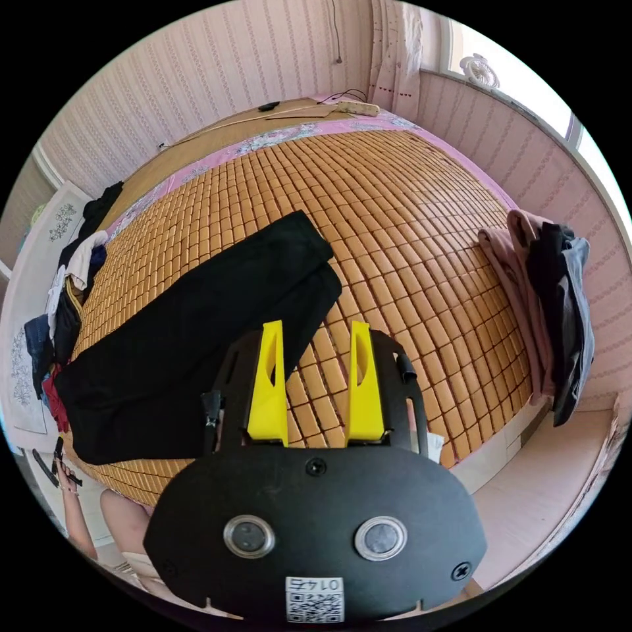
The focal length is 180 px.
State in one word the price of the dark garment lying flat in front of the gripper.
Unknown
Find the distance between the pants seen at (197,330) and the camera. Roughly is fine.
22cm
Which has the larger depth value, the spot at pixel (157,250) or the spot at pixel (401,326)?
the spot at pixel (157,250)
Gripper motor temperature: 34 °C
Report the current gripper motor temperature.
The gripper motor temperature is 34 °C.
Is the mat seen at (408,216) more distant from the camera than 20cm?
yep
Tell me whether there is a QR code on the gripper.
Yes, there is a QR code on a white label on the gripper.
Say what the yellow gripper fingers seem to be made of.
They seem to be made of plastic.
